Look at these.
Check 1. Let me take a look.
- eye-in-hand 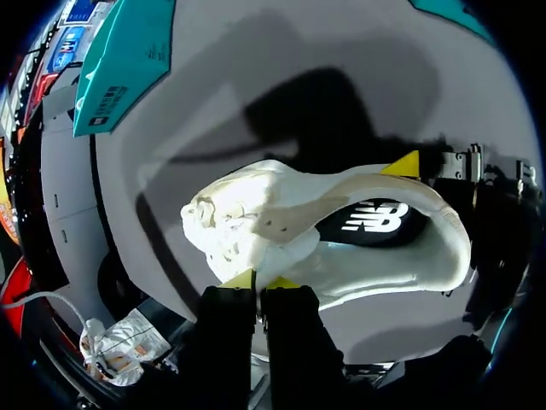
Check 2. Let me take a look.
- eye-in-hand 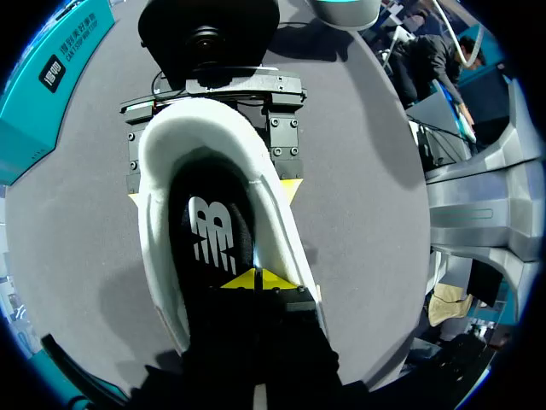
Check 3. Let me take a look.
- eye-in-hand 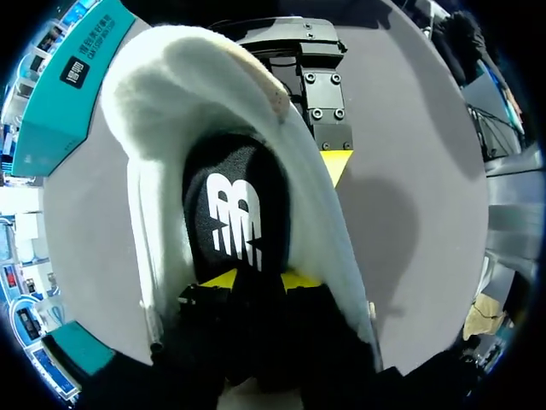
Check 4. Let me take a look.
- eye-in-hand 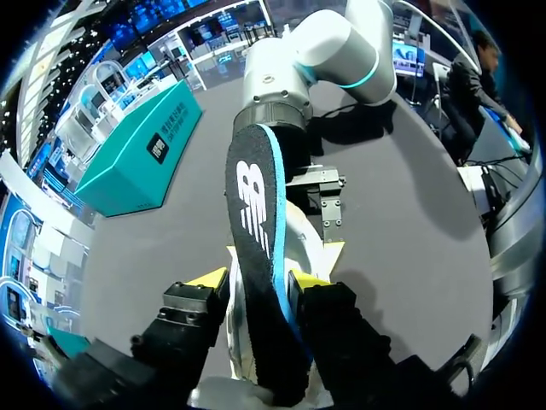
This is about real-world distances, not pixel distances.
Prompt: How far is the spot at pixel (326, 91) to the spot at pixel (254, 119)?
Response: 0.369 m.

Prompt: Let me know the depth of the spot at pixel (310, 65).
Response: 0.185 m.

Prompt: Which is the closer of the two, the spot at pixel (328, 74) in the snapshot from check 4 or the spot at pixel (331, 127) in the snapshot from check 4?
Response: The spot at pixel (328, 74) in the snapshot from check 4.

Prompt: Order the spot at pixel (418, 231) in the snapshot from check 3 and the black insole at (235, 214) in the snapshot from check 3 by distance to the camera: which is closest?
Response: The black insole at (235, 214) in the snapshot from check 3.

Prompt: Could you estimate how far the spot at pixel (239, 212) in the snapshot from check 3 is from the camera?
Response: 0.102 m.

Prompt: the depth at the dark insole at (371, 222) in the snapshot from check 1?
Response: 0.134 m.

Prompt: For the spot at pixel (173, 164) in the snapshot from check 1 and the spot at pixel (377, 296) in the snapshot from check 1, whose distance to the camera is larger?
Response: The spot at pixel (173, 164) in the snapshot from check 1.

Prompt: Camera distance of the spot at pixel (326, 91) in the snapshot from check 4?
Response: 0.404 m.

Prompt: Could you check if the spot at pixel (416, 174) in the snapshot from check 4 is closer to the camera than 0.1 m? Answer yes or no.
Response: No.

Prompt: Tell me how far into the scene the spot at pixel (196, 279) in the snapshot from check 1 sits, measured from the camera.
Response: 0.333 m.

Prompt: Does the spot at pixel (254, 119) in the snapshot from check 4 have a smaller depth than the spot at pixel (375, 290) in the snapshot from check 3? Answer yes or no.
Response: No.

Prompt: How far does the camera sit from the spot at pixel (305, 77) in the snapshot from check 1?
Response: 0.156 m.

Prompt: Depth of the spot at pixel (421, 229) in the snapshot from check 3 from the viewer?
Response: 0.124 m.

